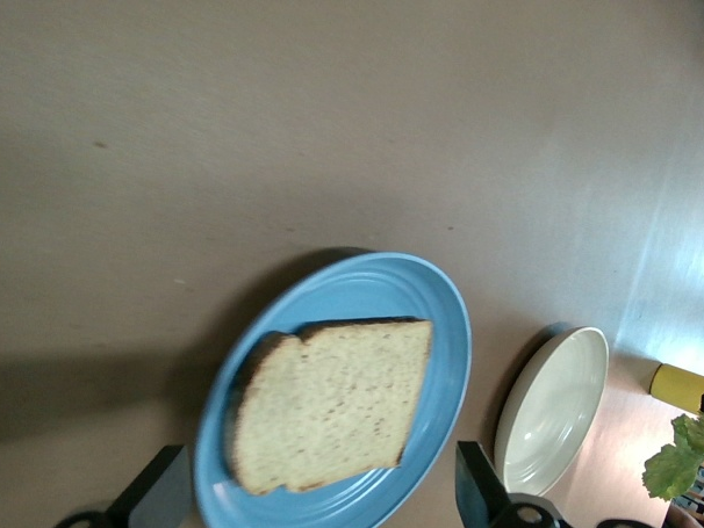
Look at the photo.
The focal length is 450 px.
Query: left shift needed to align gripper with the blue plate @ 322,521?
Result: yep
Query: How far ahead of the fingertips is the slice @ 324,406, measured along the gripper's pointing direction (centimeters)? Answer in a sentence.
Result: The forward distance from the fingertips along the gripper's axis to the slice @ 324,406 is 10.1 cm.
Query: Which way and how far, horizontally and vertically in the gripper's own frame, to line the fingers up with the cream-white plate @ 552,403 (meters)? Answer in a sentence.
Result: In the tool frame, pointing the fingers straight at the cream-white plate @ 552,403 calls for a shift of 0.231 m right and 0.100 m down.
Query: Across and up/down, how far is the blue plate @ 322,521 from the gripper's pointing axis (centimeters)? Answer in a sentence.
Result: The in-plane displacement from the gripper axis to the blue plate @ 322,521 amounts to 1.0 cm left and 10.6 cm down.
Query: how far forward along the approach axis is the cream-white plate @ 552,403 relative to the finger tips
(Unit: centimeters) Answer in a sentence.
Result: The approach-axis offset between the TCP and the cream-white plate @ 552,403 is 32.8 cm.
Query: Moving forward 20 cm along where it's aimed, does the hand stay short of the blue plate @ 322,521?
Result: nope
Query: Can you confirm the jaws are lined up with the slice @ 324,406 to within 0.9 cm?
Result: nope
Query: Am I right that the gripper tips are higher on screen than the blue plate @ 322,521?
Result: Yep.
